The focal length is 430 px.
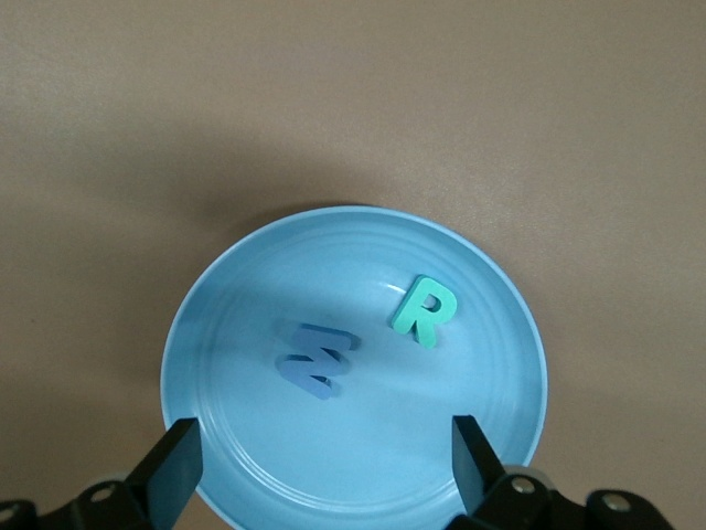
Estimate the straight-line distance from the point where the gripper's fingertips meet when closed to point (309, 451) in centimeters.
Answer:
9.2

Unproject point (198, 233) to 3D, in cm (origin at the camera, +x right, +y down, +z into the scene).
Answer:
(-8.4, -1.8, 22.7)

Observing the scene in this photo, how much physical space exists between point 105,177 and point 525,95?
0.222 meters

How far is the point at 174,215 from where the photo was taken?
0.225 metres

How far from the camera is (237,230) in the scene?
0.744 ft

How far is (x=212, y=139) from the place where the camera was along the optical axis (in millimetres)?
219

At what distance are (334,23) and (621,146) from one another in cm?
16.0

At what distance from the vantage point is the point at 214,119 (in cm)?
21.7

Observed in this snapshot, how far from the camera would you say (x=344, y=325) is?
232 millimetres

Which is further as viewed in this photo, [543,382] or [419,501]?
[419,501]

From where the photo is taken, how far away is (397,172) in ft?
0.730

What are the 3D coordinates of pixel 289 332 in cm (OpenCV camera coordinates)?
(-3.6, 3.6, 23.2)

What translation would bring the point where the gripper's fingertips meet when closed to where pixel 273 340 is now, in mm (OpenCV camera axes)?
(-34, -20, 68)

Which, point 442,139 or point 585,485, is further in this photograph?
point 585,485

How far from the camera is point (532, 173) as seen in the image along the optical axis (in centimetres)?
22.3

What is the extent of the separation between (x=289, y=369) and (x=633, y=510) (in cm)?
16.9

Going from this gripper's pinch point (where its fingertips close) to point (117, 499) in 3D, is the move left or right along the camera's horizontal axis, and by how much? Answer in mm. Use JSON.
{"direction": "left", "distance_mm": 46}

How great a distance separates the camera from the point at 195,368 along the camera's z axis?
0.737ft

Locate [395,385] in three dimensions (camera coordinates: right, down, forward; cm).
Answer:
(2.2, 6.6, 23.7)

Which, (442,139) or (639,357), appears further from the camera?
(639,357)

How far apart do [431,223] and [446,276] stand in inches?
1.40

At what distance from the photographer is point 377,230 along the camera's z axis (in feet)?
0.705

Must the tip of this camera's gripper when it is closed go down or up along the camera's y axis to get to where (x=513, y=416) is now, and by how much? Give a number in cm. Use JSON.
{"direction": "down", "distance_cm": 2.1}

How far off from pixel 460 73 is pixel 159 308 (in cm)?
20.2

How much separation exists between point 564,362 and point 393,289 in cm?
10.7
